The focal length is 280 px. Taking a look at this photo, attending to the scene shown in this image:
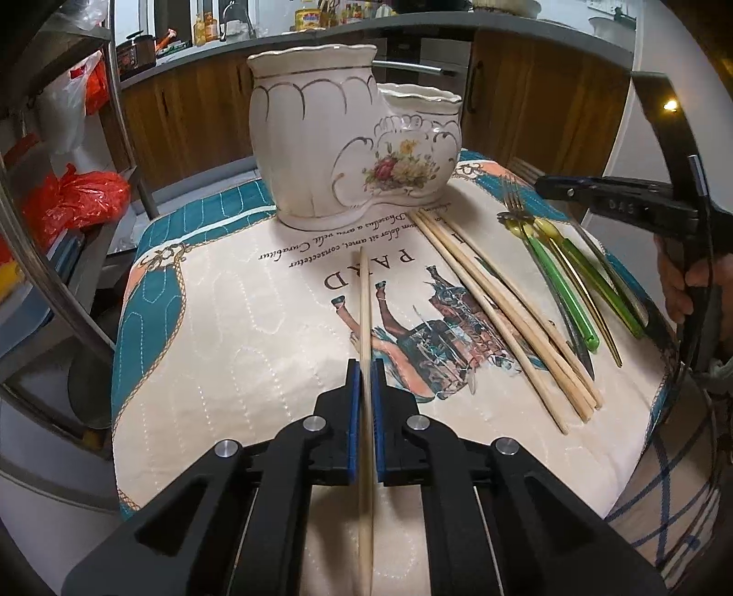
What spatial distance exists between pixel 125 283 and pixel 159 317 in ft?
2.021

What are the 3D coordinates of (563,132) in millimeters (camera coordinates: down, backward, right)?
(-337, -382, 403)

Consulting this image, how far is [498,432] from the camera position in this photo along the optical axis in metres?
0.110

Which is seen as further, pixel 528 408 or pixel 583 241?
pixel 583 241

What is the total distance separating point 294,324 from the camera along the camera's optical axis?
150mm

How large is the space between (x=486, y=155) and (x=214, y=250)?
680 mm

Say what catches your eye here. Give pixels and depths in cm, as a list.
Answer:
- cloth [220, 349]: 13.7 cm
- holder [353, 151]: 15.7 cm

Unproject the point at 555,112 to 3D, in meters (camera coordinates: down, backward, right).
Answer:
(-0.380, -0.370, 0.389)

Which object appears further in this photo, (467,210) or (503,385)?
(467,210)

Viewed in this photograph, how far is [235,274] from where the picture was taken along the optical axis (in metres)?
0.173

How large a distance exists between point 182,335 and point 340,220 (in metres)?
0.136

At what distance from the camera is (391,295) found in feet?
0.541

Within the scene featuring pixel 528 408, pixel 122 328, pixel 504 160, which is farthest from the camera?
pixel 504 160

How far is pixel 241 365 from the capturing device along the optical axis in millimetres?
132

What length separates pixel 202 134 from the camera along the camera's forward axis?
43.79 inches

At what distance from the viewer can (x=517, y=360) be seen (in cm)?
13.6

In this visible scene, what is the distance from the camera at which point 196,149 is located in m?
1.154

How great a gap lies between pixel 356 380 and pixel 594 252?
0.256 metres
